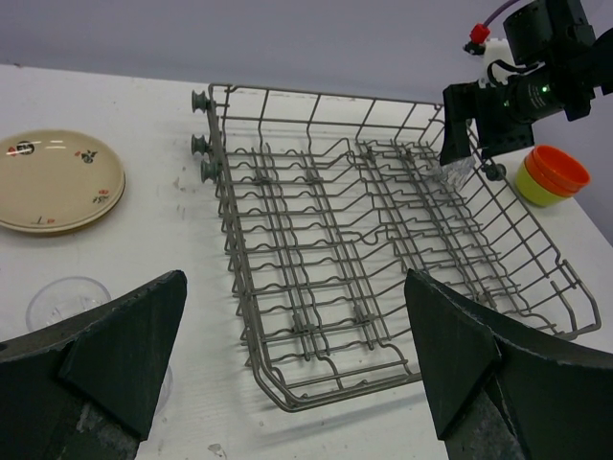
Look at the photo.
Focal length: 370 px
Q: Which direction of camera yaw, left or right, would take the black knob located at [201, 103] farther from the middle of the image?
A) left B) right
A: B
Q: To nudge the black knob with the gripper, which way should the gripper head, right or left, from the camera's view?
A) right B) left
A: B
